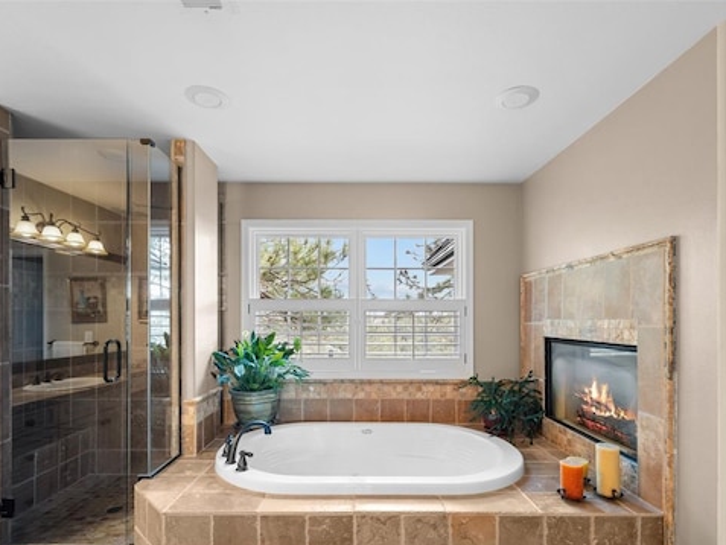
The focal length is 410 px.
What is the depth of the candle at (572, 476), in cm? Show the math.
Opposite edges: (575, 456), (569, 500)
Real span ≈ 19.0 cm
Apparent span = sqrt((575 - 569)^2 + (500 - 456)^2) = 44 px
Depth = focal length * real span / apparent span = 410 * 19.0 / 44 = 177.0 cm
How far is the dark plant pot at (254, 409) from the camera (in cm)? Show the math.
Opposite edges: (231, 405), (279, 405)
Real span ≈ 30.5 cm
Apparent span = 279 - 231 = 48 px
Depth = focal length * real span / apparent span = 410 * 30.5 / 48 = 260.5 cm
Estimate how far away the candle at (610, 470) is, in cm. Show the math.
Opposite edges: (607, 443), (608, 498)
Real span ≈ 23.9 cm
Apparent span = sqrt((608 - 607)^2 + (498 - 443)^2) = 55 px
Depth = focal length * real span / apparent span = 410 * 23.9 / 55 = 178.2 cm
